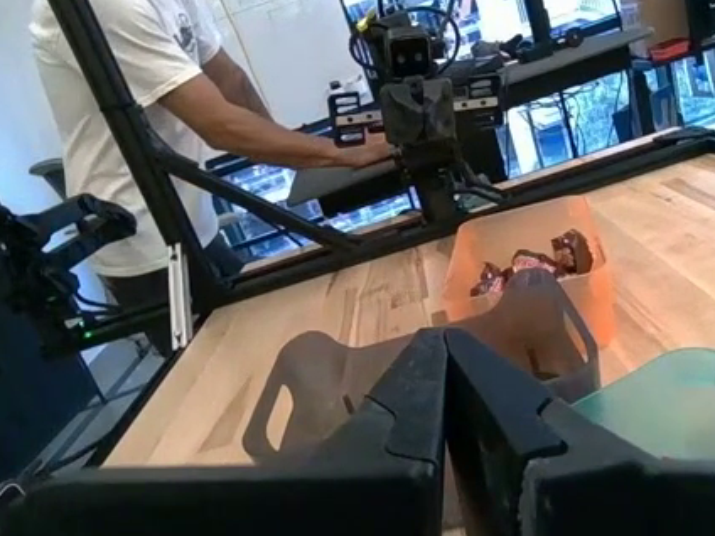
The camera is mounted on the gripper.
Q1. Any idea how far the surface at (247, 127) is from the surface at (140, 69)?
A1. 174 millimetres

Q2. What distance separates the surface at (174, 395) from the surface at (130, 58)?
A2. 532 millimetres

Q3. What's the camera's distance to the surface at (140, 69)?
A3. 844 millimetres

